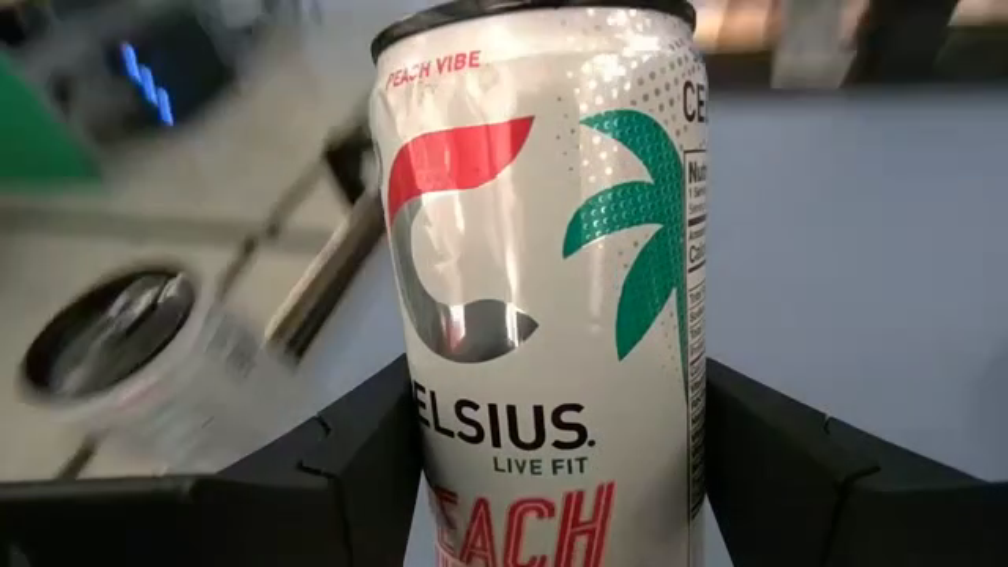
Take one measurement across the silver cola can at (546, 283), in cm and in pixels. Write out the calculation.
True size ≈ 4.8 cm
Edges: (399, 283), (704, 283)
Size in the image = 704 − 399 = 305 px
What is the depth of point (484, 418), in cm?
7.6
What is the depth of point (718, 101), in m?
0.479
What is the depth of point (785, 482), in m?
0.071
